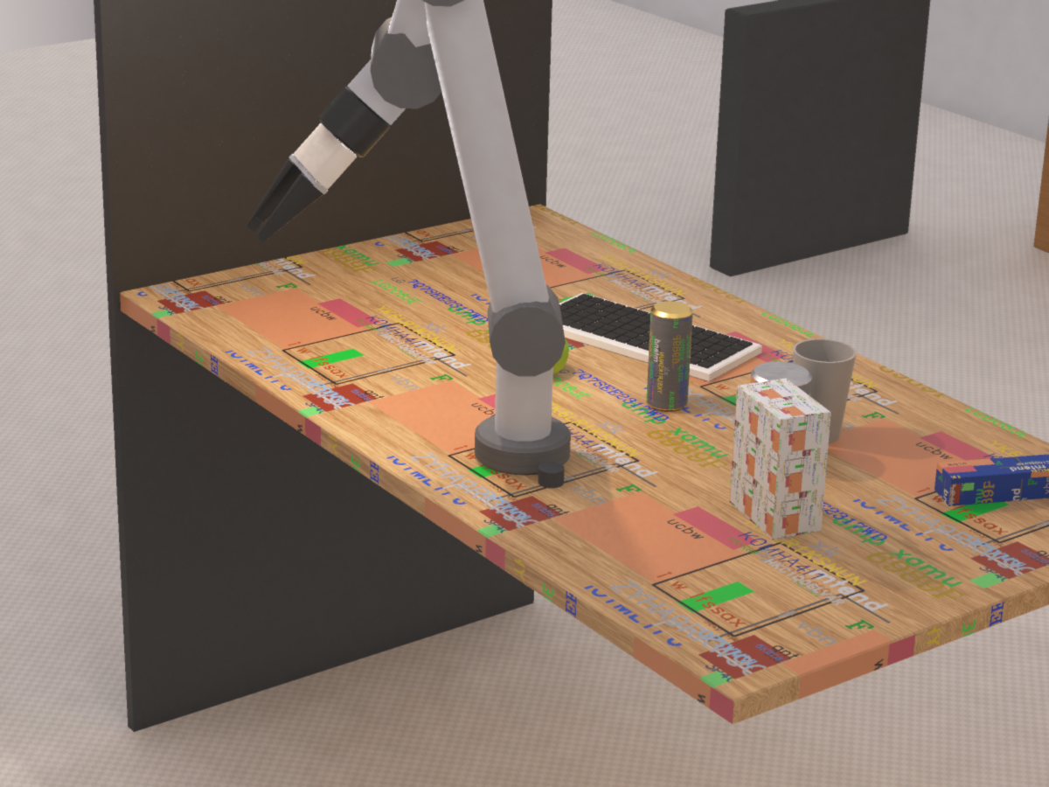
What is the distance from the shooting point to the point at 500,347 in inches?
109.23

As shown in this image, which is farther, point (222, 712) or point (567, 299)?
point (222, 712)

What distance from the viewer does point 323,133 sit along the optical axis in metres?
2.750

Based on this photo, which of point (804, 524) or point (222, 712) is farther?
point (222, 712)

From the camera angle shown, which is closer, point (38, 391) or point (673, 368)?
point (673, 368)

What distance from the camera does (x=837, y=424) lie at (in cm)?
293.3

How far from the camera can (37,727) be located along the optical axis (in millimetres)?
3642

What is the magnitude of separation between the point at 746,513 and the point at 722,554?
103 millimetres

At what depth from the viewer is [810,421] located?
2.651 m

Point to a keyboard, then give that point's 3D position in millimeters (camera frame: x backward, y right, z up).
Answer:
(633, 336), at (-3207, 147, 78)

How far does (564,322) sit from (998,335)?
2232mm

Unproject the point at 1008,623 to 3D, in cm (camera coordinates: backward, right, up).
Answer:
(-402.8, 82.4, -39.1)

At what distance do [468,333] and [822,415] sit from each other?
72.7 centimetres

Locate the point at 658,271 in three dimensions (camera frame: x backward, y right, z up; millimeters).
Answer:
(-3490, 198, 180)

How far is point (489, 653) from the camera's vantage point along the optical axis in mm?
3887

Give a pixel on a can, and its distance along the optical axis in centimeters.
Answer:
(669, 356), 298.4 centimeters

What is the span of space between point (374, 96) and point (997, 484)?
859 millimetres

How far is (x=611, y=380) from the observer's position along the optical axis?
310.7cm

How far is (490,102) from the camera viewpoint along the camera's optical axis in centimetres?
267.7
